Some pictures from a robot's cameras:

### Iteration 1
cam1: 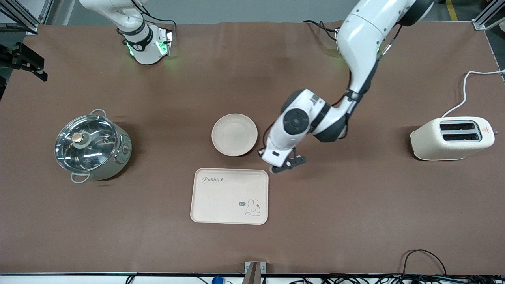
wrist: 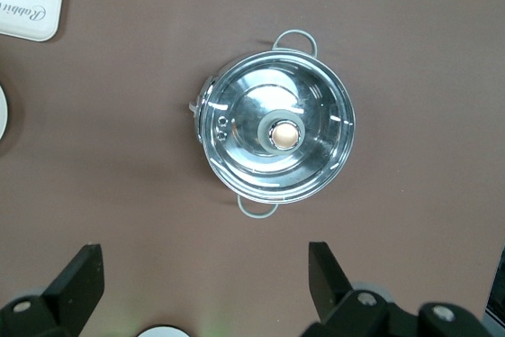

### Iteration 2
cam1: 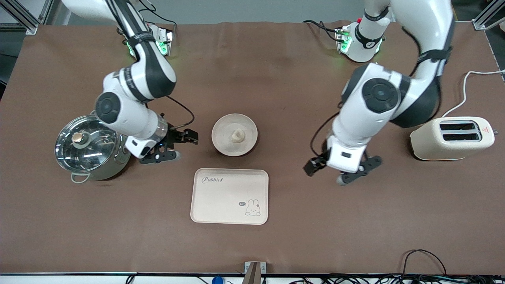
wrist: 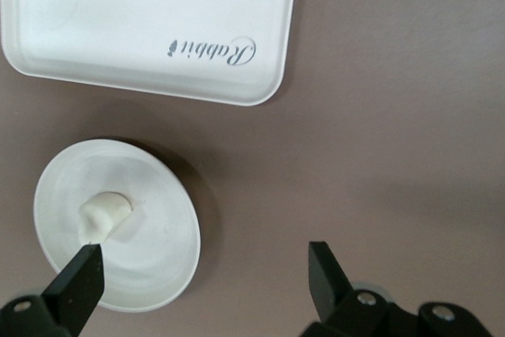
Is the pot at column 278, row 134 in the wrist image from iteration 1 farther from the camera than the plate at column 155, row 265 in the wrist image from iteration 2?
Yes
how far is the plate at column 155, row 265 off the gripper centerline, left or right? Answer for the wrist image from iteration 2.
Left: 0.070 metres
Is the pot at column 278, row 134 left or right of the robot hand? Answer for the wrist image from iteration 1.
Right
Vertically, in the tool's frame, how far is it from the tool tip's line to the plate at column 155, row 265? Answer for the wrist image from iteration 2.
Down: 0.127 metres
